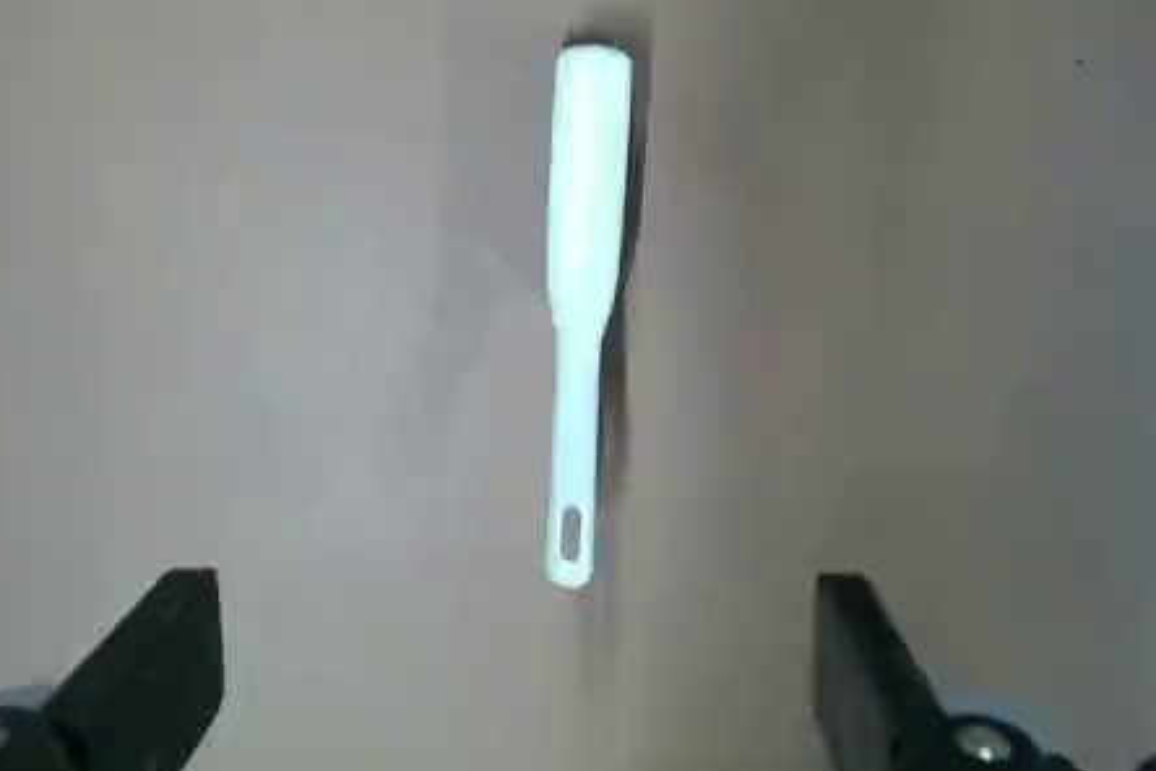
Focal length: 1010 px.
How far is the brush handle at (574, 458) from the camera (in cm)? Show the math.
Real size ≈ 12.6 cm
Opposite edges: (568, 587), (580, 343)
Size in pixels = √((580 − 568)² + (587 − 343)²) = 244 px
Distance from the camera = focal length × real size ÷ size in pixels = 1010 × 12.6 ÷ 244 = 52.2 cm
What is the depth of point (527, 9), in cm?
55.5
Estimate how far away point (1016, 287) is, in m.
0.578
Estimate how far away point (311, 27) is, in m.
0.558
